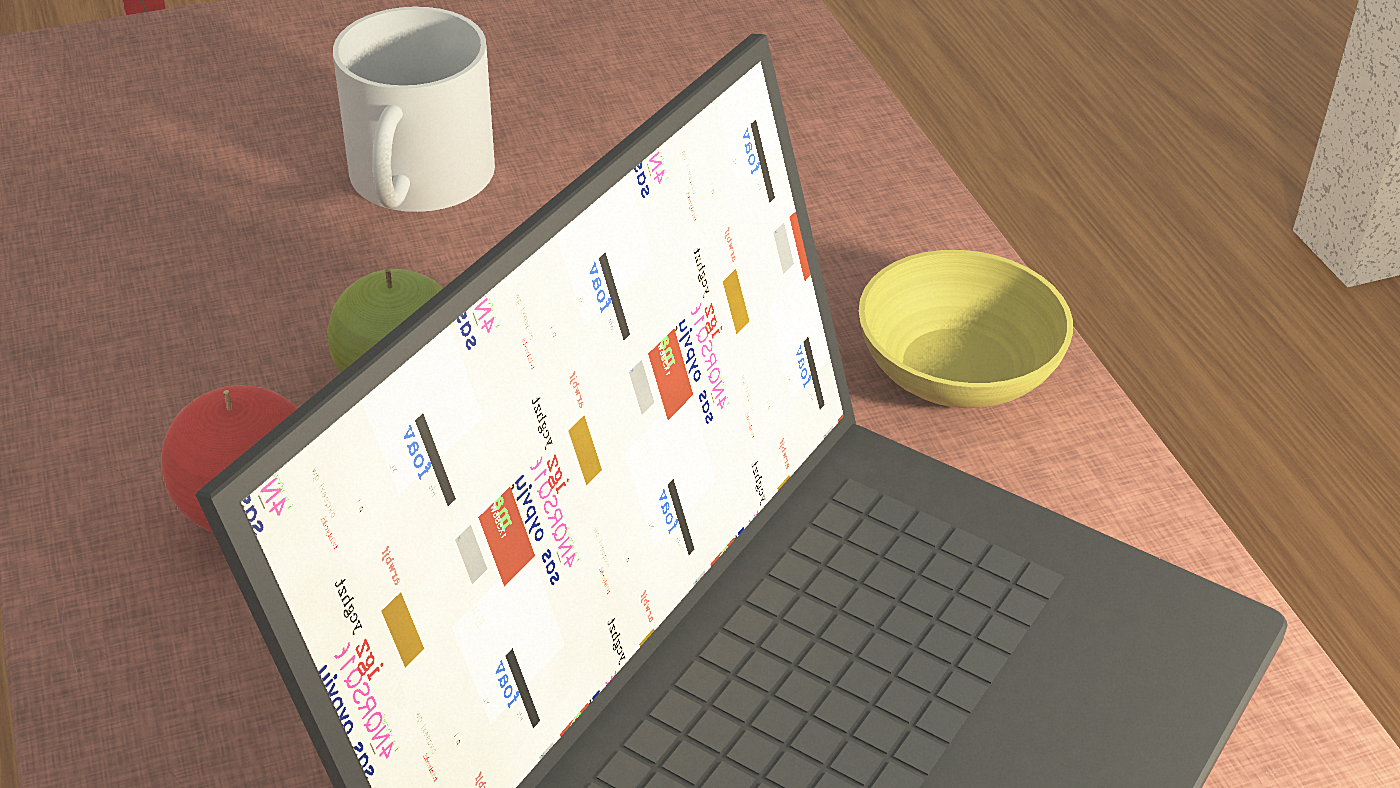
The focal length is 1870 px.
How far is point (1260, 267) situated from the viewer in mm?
2327

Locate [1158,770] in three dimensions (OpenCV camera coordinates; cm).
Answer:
(18.7, 15.4, 76.6)

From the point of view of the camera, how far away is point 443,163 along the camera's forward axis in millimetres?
1040

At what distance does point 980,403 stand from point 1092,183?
1.609m

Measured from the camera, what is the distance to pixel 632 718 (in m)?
0.781

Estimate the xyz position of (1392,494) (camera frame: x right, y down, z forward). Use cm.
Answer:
(75.2, 10.9, 203.6)

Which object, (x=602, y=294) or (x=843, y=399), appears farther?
(x=843, y=399)

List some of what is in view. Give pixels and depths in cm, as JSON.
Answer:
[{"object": "mug", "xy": [420, 123], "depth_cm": 101.8}]

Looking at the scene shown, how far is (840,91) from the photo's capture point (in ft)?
3.787

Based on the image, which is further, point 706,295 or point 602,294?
point 706,295

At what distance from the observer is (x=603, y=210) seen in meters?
0.736

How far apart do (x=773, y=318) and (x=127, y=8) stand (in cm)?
160.9

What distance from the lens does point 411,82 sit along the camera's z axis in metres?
1.093

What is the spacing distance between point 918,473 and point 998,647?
0.362ft

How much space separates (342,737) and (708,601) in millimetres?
214

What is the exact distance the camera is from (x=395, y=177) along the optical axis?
1040 millimetres

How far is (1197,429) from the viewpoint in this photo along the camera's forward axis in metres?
2.107
